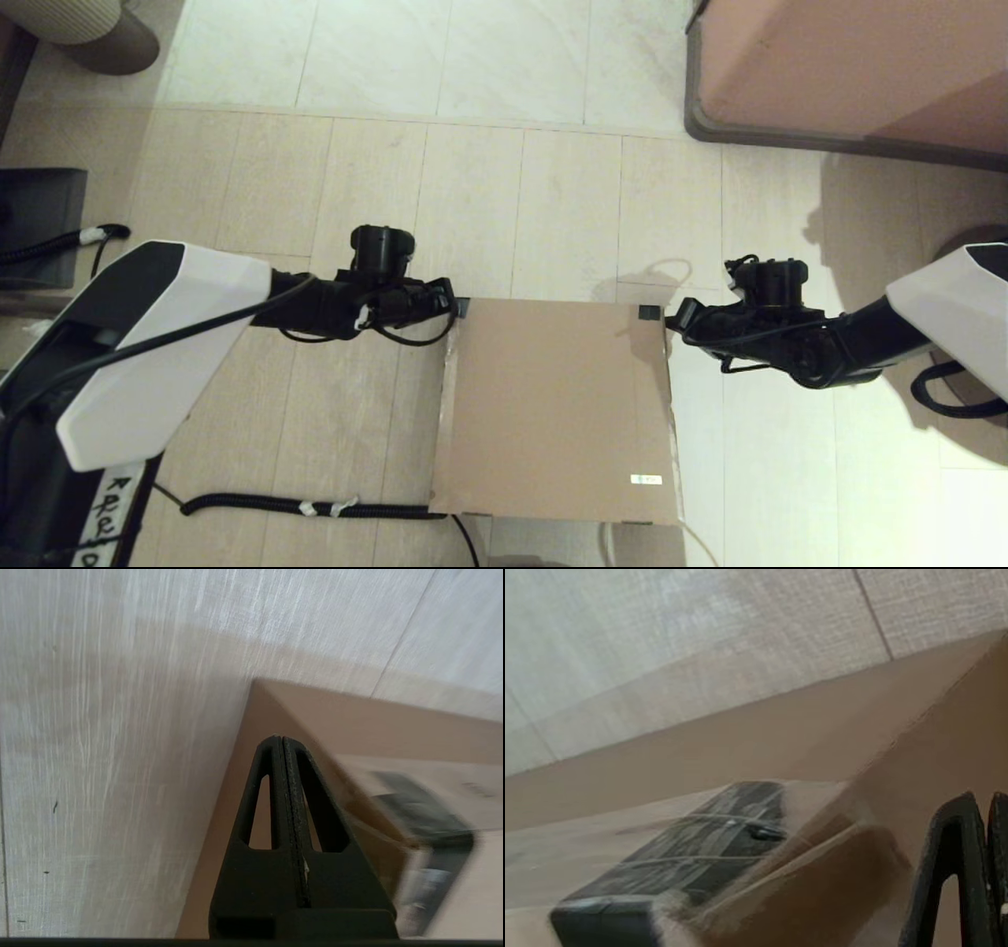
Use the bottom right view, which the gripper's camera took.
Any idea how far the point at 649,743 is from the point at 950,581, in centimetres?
12.7 centimetres
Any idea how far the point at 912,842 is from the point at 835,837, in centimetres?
2.0 centimetres
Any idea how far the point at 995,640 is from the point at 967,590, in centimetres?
1.7 centimetres
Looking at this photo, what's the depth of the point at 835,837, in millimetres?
123 millimetres
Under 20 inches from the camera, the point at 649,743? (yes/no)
yes
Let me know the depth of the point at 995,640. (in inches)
6.8 inches
